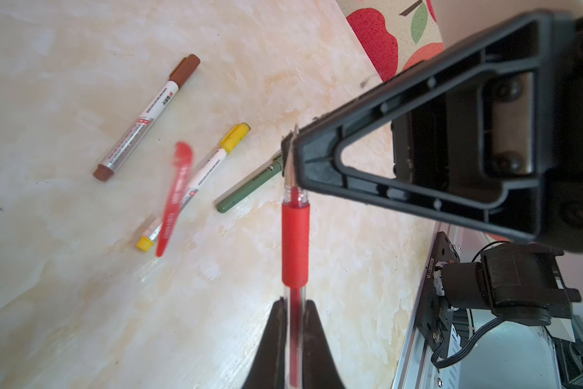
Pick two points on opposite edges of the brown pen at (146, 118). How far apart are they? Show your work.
True size ≈ 14.2 cm
Endpoints: (98, 179), (196, 56)
Apparent size = √((196 − 98)² + (179 − 56)²) = 157 px
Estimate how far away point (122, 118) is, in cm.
18.6
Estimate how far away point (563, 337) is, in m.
0.670
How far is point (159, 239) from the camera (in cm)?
17.3
